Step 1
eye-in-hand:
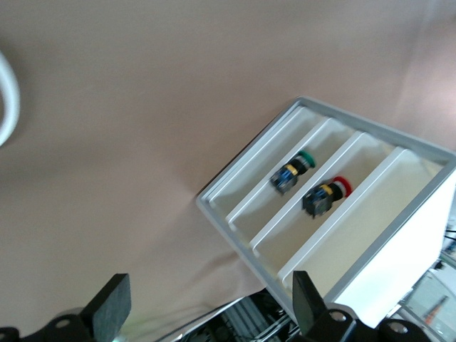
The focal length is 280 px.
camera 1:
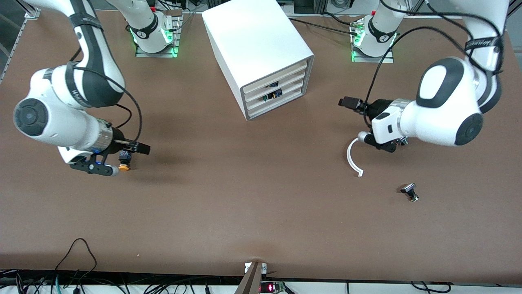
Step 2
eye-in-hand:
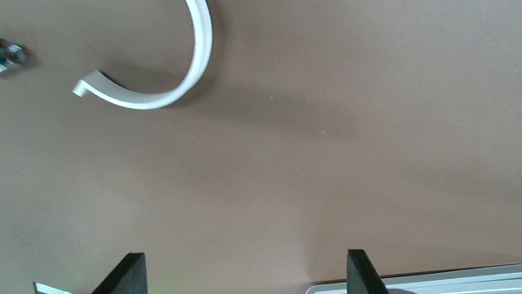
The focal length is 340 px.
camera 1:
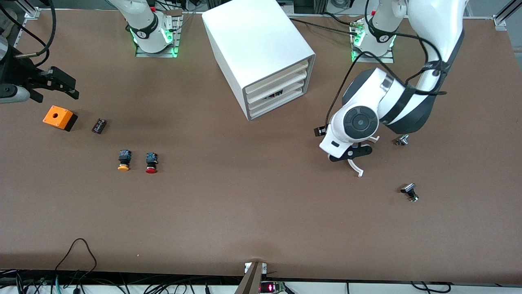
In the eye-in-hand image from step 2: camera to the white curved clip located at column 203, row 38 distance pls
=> 307 millimeters.
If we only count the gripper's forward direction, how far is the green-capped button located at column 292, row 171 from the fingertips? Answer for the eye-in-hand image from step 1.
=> 288 millimeters.
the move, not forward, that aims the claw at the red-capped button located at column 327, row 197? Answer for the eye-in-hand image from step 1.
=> Right by 156 millimeters / up by 6 millimeters.
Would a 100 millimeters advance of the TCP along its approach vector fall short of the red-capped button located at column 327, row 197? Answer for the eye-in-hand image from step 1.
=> Yes.
